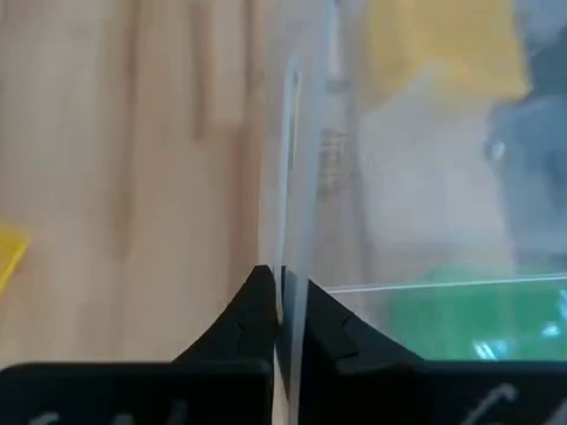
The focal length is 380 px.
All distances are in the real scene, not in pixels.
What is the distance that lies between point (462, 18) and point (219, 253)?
0.34 meters

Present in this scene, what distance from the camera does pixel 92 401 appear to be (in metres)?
0.03

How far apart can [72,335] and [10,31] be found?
12.40 inches

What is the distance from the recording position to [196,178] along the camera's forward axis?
43.3 cm

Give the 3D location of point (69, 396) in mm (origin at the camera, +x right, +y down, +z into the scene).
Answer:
(-20, 17, 33)

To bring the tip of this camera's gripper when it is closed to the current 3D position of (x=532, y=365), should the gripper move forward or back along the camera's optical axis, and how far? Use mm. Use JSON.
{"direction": "back", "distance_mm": 71}

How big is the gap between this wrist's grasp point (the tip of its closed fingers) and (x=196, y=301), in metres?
0.32

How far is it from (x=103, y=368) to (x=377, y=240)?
34.5 cm

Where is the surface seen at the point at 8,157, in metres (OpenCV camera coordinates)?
(-0.263, -0.053, 0.340)

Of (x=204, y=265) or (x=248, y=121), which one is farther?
(x=248, y=121)

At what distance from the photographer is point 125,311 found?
14.36 inches

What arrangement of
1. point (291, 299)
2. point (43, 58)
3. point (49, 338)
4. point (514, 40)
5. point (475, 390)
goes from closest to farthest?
point (475, 390) → point (291, 299) → point (49, 338) → point (43, 58) → point (514, 40)

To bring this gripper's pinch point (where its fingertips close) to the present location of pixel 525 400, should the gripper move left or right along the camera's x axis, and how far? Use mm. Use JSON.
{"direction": "right", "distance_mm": 24}

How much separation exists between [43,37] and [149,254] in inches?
10.12

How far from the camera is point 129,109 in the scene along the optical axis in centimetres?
41.1

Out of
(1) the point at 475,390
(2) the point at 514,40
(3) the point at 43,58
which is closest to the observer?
(1) the point at 475,390

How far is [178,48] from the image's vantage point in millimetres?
459

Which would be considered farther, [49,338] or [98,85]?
[98,85]

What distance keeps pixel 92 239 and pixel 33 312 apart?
0.276 feet

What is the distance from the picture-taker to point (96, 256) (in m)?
0.36

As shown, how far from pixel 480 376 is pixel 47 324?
383 mm

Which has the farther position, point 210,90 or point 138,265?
point 210,90

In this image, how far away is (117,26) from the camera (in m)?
0.42

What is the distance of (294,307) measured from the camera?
0.270 feet

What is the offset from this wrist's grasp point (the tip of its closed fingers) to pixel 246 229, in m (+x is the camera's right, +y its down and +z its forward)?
(-0.044, 0.001, 0.341)

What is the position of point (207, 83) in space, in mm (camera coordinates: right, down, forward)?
(-95, -160, 468)

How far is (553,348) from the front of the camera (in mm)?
377
